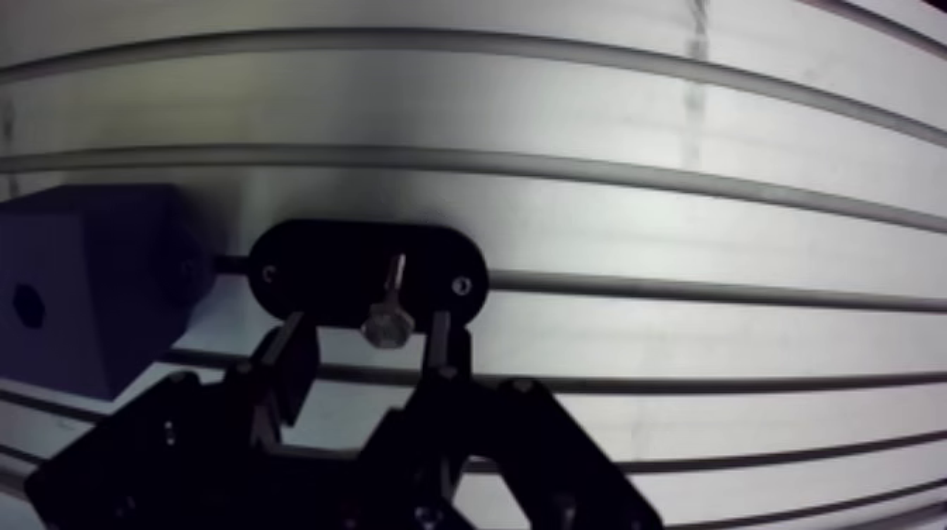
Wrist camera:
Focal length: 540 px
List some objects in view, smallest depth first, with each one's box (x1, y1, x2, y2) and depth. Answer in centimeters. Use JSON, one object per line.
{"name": "metal hex bolt", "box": [361, 254, 414, 350], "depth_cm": 18.4}
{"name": "black oval plate", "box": [247, 220, 489, 331], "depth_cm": 22.2}

